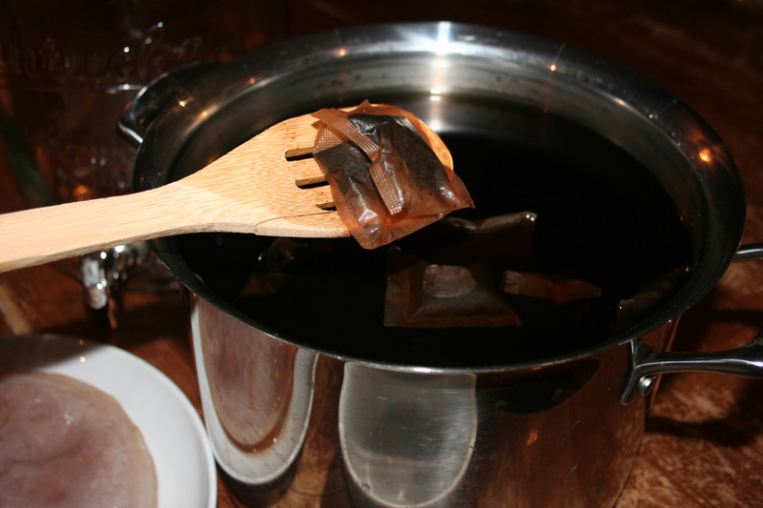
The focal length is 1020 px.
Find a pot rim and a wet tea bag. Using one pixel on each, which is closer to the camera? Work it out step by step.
Pot rim: pixel (477, 45), depth ~ 52.1 cm
Wet tea bag: pixel (383, 173), depth ~ 42.9 cm
Compare the depths: 42.9 < 52.1
Closer: wet tea bag
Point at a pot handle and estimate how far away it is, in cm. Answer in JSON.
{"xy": [157, 99], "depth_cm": 47.1}
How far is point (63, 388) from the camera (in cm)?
46.3
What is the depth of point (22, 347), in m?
0.47
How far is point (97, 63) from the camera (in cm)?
51.9
